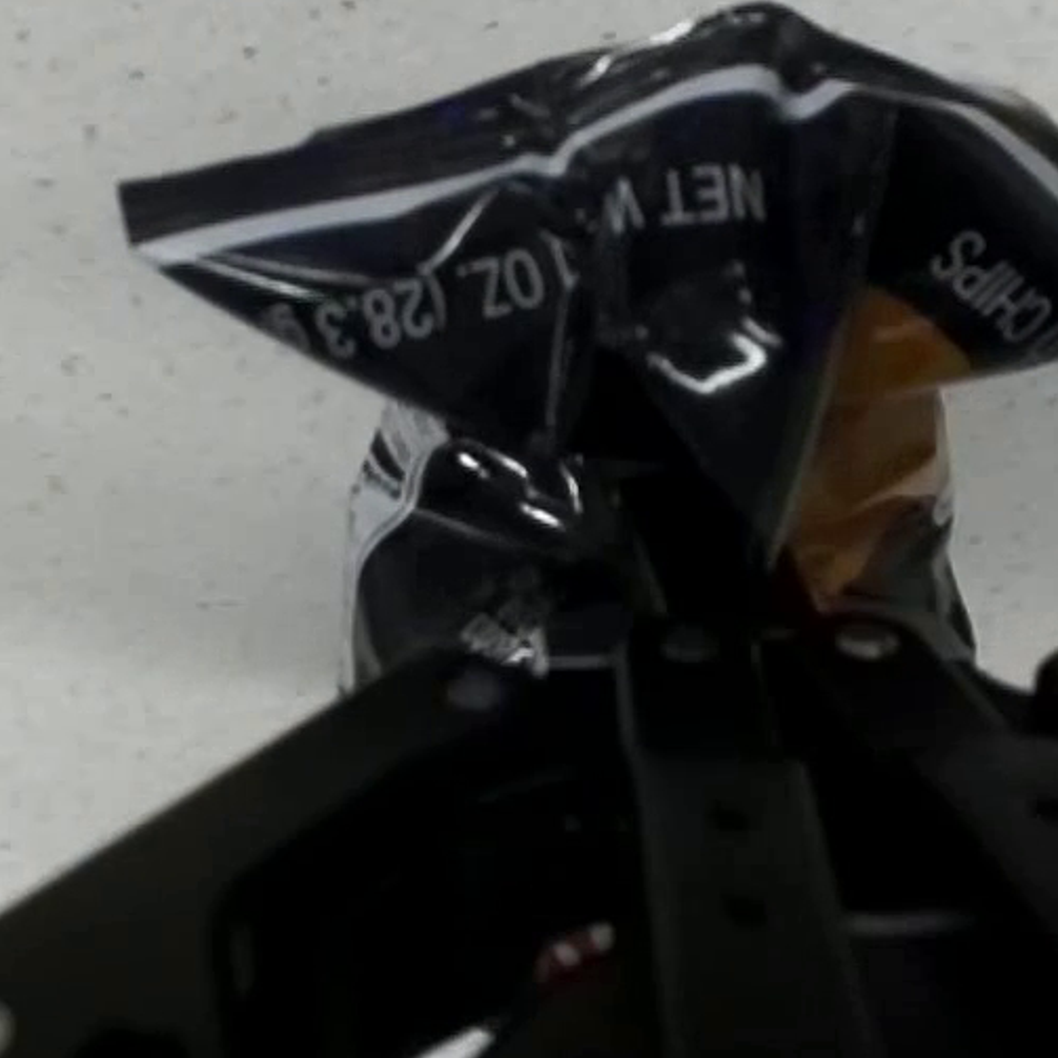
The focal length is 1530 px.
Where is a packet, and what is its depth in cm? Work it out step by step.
Position in the image: (663, 255)
Edge pixels: (636, 44), (784, 562)
Size in pixels = sqrt((784 - 636)**2 + (562 - 44)**2) = 539 px
Physical size ~ 4.9 cm
Depth = focal length * physical size / size in pixels = 1530 * 4.9 / 539 = 13.9 cm
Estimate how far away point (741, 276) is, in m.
0.136
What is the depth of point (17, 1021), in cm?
8.6
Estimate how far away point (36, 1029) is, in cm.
8.5
